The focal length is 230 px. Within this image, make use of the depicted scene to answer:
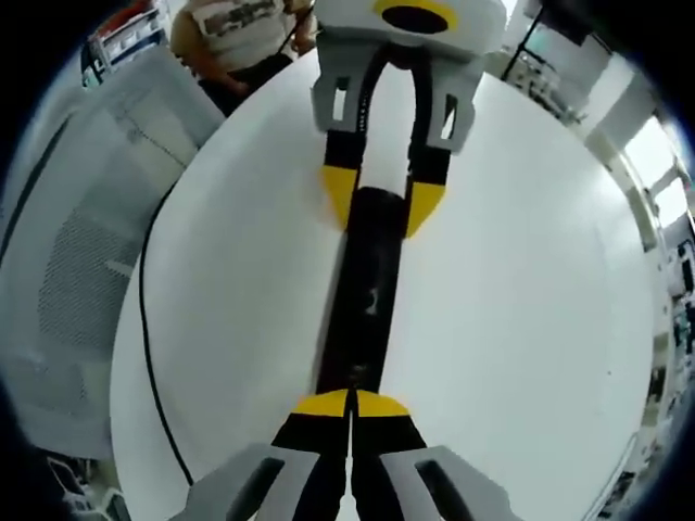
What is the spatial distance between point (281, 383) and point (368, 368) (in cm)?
6.0

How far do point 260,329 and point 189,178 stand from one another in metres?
0.17

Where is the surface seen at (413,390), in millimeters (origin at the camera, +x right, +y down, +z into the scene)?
(44, 77, 142)

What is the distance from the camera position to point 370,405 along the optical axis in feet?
0.28

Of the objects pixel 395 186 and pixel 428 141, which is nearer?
pixel 428 141

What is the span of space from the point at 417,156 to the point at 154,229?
0.782 ft

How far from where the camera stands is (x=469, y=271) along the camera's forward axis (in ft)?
0.55

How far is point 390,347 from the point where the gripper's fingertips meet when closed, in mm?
29

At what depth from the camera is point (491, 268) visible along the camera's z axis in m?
0.17

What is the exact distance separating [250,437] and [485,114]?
0.48 metres

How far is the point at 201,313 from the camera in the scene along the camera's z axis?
147 mm

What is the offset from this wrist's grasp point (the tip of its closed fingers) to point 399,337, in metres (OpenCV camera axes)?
(0.023, -0.016, 0.024)

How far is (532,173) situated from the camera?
0.21m

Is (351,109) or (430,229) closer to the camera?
(351,109)

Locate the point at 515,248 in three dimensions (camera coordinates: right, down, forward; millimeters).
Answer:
(159, -30, 177)

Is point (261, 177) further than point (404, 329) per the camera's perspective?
Yes

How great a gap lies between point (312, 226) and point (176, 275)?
0.405 ft

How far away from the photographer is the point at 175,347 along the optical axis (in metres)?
0.14

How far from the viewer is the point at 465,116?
95 mm

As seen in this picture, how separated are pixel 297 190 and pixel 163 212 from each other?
0.14 m

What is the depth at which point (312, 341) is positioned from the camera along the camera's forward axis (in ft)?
0.49

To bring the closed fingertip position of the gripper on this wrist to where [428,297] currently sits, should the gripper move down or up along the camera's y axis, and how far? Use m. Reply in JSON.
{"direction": "up", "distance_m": 0.042}

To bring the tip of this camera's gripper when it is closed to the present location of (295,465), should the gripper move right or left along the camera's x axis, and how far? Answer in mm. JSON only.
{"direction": "left", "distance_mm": 26}

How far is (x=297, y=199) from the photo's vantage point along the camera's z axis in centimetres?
17.4

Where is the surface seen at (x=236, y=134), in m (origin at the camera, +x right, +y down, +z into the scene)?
(-0.125, -0.161, 0.194)
